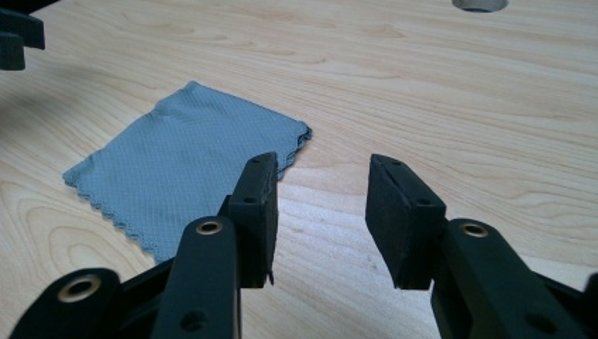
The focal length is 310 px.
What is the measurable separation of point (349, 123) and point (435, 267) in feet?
0.49

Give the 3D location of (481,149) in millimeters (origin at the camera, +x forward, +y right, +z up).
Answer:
(184, 110, 12)

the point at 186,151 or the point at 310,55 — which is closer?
the point at 186,151

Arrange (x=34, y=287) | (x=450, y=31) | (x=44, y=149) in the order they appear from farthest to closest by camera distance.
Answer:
(x=450, y=31) > (x=44, y=149) > (x=34, y=287)

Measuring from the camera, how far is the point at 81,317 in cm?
4.9

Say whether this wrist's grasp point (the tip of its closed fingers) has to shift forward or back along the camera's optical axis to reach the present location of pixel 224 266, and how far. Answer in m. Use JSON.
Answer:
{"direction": "back", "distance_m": 0.055}

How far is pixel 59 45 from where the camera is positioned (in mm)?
357

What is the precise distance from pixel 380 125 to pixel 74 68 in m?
0.32

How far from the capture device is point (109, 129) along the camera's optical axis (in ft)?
0.80

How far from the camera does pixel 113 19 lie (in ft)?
1.28

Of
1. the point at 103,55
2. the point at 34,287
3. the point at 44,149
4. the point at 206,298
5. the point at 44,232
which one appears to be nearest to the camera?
the point at 206,298

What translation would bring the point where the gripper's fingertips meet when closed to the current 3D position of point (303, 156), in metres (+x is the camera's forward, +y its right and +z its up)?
(0.086, -0.005, 0.015)

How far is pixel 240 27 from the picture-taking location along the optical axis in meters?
0.33

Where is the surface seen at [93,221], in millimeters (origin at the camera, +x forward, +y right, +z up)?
(186, -125, -32)

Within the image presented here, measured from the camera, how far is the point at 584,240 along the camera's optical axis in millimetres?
142

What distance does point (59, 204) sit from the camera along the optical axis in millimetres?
198

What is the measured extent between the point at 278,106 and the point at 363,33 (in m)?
0.12

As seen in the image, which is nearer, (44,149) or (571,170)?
(571,170)

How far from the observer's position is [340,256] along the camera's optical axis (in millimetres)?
152

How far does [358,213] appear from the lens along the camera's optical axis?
0.545 feet

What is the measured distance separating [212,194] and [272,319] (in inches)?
3.19

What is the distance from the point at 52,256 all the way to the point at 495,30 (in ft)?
1.21

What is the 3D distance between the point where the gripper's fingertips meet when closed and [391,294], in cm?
6.5

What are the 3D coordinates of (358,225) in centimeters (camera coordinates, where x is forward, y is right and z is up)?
(16.2, 3.2, -3.0)

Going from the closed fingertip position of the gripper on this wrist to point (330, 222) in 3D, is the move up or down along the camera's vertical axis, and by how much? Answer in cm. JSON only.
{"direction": "down", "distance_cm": 2.2}

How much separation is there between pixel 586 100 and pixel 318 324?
22.1 cm

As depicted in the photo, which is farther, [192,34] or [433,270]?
[192,34]
